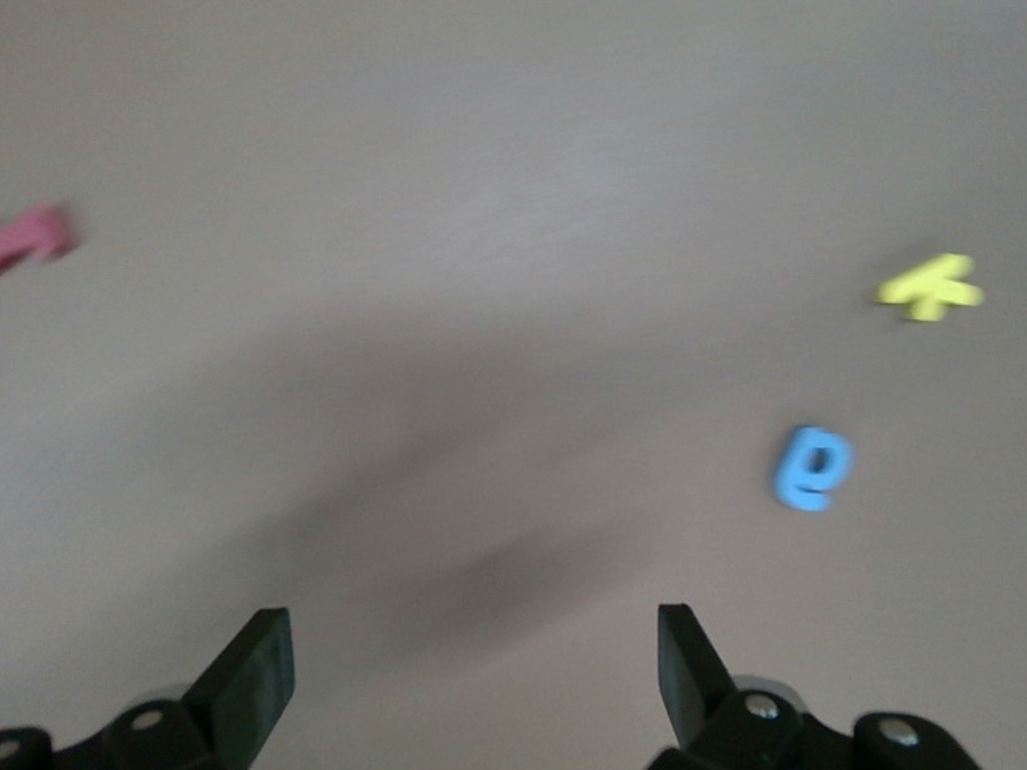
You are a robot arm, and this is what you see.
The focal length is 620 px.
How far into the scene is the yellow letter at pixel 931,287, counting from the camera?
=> 24.7 cm.
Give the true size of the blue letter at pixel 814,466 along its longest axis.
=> 3.5 cm.
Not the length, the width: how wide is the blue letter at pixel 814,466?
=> 2.5 cm.
